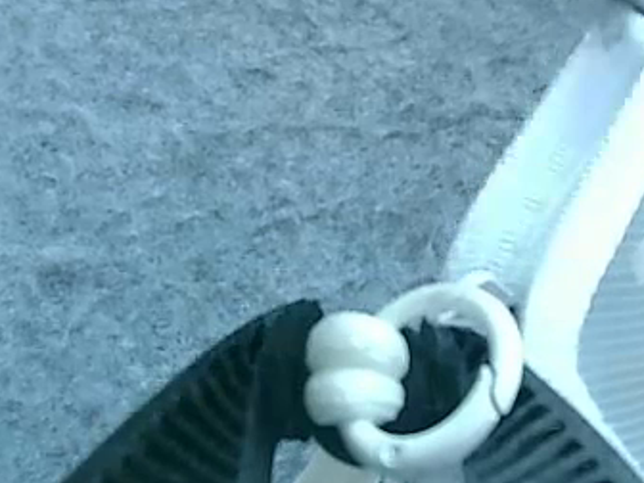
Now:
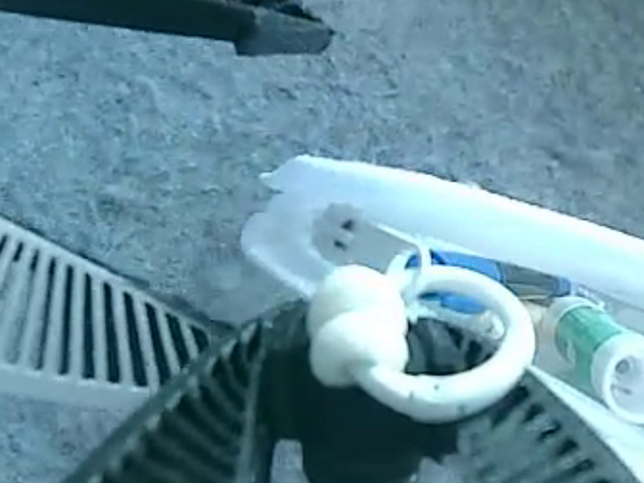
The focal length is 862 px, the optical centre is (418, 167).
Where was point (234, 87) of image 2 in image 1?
[192, 84]
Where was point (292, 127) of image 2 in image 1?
[281, 111]
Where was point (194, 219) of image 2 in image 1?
[177, 263]
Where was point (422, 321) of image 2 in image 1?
moved
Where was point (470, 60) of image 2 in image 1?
out of view
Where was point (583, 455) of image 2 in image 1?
on the gripper
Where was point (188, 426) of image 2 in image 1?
on the gripper
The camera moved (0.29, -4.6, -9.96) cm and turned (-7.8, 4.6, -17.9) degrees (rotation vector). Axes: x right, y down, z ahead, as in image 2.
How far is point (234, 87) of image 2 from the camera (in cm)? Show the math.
Same point in image 1: (192, 84)
Lens distortion: small
Without the rotation = (192, 84) rotated by (7.8, -4.6, 17.9) degrees = (167, -119)
Shift in y = -119 - 87 = -206 px
Pixels from centre = -119 - 167 = -286 px
Depth = (focal length × move down - pixels from centre × move ahead) / shift = (862 × (-4.6) - (-286) × (-9.96)) / (-206) = (-3965.2 - 2848.56) / (-206) = -6813.76 / (-206) = 33.1 cm
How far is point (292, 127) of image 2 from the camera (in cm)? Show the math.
Same point in image 1: (281, 111)
Lens distortion: small
Without the rotation = (281, 111) rotated by (7.8, -4.6, 17.9) degrees = (250, -61)
Shift in y = -61 - 127 = -188 px
Pixels from centre = -61 - 167 = -228 px
Depth = (focal length × move down - pixels from centre × move ahead) / shift = (862 × (-4.6) - (-228) × (-9.96)) / (-188) = (-3965.2 - 2270.88) / (-188) = -6236.08 / (-188) = 33.2 cm
